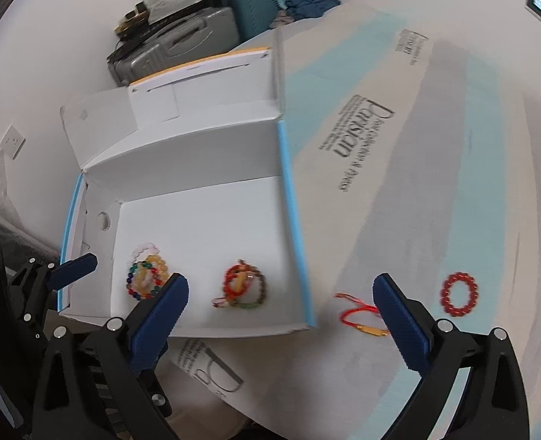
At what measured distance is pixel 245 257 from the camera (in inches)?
12.32

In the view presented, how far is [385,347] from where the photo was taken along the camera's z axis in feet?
0.79

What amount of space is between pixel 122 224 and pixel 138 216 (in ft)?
0.14

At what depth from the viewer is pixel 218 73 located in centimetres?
40.1

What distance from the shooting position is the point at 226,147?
11.45 inches

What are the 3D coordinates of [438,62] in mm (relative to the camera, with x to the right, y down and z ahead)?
(563, -532, 474)

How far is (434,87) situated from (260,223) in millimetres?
614

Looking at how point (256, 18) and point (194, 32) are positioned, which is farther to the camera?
point (256, 18)

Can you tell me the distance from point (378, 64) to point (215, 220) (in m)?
0.61

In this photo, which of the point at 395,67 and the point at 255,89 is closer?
the point at 255,89

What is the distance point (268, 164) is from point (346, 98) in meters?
0.28

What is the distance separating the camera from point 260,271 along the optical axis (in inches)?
11.85

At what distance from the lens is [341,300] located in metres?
0.28

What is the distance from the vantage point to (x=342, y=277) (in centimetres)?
28.8

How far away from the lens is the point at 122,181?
1.070 feet

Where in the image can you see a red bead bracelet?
[459,295]

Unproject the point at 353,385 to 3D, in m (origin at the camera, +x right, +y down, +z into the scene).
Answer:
(0.105, 0.219, 0.228)

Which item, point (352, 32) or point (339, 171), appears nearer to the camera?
point (339, 171)

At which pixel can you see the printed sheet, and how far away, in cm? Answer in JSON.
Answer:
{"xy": [444, 157], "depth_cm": 34.8}
